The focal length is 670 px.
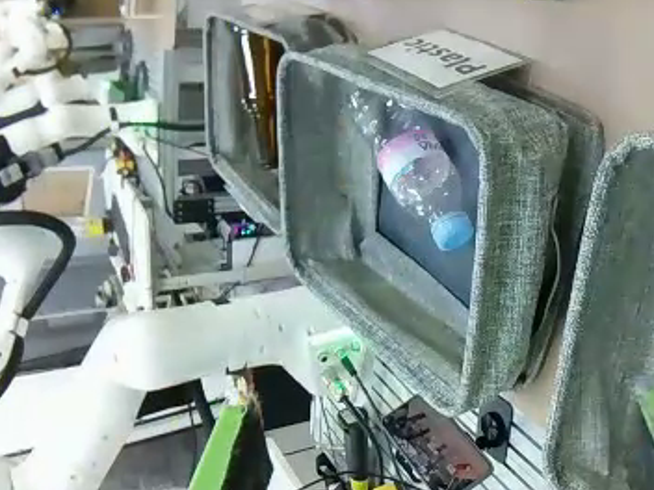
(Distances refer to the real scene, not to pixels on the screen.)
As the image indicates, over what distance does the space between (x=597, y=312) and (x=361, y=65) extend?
26.4 centimetres

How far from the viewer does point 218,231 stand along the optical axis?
8.610ft

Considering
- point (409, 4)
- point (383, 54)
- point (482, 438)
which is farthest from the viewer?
point (482, 438)

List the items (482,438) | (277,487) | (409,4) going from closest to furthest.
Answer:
(409,4), (482,438), (277,487)

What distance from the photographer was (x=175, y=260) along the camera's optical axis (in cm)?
258.0

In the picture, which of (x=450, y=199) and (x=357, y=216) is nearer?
(x=450, y=199)

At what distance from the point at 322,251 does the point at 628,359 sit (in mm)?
366

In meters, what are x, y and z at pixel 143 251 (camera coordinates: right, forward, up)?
(-0.656, 2.355, -0.024)

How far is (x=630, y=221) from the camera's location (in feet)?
1.026

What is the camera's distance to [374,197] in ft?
2.148

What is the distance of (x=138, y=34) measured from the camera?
2122 mm

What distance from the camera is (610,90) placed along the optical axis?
387mm

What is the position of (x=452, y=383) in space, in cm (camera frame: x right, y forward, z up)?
(9.2, 48.7, -10.3)

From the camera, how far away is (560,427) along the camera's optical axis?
34.9 cm

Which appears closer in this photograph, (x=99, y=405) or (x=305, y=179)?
(x=305, y=179)

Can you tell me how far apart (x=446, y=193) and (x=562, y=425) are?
224mm

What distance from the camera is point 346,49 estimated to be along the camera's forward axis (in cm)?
54.1

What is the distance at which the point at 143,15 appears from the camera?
2024mm

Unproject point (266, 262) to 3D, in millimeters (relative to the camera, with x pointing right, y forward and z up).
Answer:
(-242, 2682, -70)

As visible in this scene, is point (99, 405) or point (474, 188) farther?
point (99, 405)

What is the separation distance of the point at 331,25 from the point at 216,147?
310 mm

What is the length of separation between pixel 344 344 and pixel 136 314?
0.309 metres

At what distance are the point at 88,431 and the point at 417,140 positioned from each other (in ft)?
2.056
